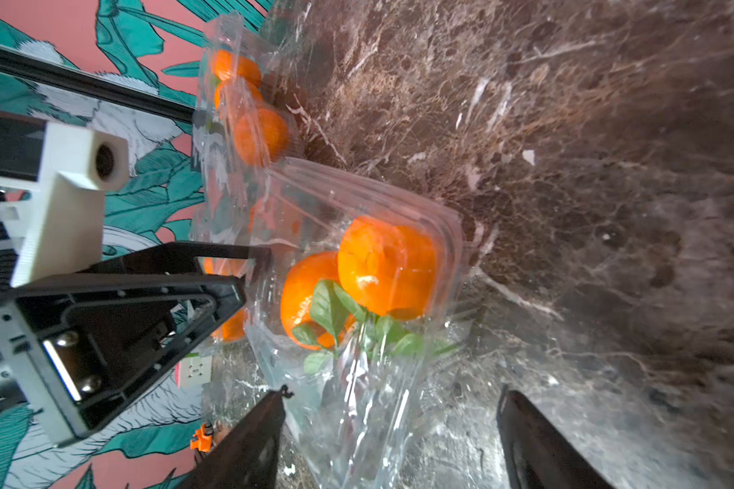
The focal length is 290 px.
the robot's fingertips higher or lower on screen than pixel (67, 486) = higher
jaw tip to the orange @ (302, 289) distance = 98 mm
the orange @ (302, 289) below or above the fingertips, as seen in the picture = above
